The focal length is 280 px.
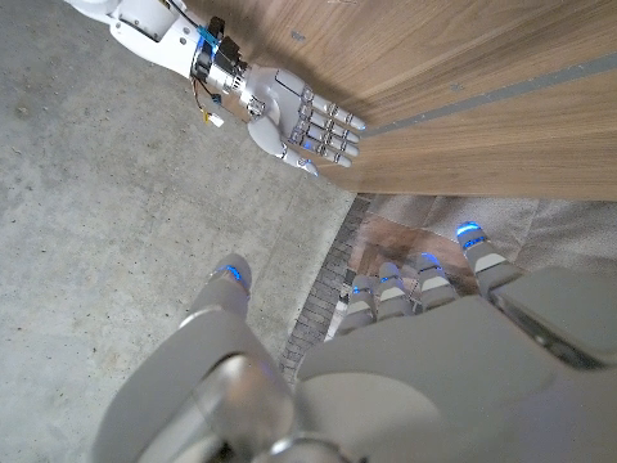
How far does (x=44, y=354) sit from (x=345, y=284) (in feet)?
2.616

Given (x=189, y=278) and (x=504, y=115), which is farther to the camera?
(x=189, y=278)

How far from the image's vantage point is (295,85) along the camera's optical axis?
1.457 ft

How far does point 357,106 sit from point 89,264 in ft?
2.445

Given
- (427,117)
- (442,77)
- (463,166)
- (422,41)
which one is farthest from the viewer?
(463,166)

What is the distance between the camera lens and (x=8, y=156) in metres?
0.681

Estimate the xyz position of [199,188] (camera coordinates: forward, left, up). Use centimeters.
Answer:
(84.0, 31.4, 11.3)

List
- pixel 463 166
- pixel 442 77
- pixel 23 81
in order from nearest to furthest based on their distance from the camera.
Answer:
pixel 442 77
pixel 463 166
pixel 23 81

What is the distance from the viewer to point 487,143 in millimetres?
442

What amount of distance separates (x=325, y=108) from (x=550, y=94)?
0.933ft

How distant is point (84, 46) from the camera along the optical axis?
28.55 inches

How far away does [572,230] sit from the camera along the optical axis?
47.2 cm

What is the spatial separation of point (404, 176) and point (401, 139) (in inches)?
6.47

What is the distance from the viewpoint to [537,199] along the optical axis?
0.534m

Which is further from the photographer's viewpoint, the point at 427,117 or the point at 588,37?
the point at 427,117

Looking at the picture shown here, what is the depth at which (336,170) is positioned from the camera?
2.883 feet

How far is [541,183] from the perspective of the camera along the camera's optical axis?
0.468 m

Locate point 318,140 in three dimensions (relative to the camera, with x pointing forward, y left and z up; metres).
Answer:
(0.473, -0.016, 0.135)

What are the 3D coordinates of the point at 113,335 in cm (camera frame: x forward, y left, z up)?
(77.2, 52.6, -25.9)

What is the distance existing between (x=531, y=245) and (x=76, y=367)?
108.3 centimetres

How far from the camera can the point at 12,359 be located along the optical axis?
0.689 metres

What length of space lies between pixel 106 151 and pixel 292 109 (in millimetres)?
578

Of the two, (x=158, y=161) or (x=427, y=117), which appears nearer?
(x=427, y=117)
